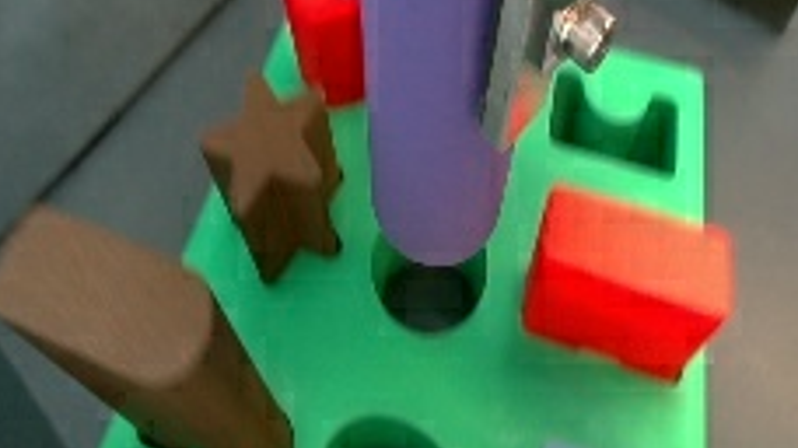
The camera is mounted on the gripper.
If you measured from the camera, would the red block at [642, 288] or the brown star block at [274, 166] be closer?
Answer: the red block
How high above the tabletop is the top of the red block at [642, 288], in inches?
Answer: 4.0 inches
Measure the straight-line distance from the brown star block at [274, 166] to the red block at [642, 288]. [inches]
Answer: 5.4 inches
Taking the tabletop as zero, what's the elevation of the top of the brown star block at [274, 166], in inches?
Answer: 3.9 inches
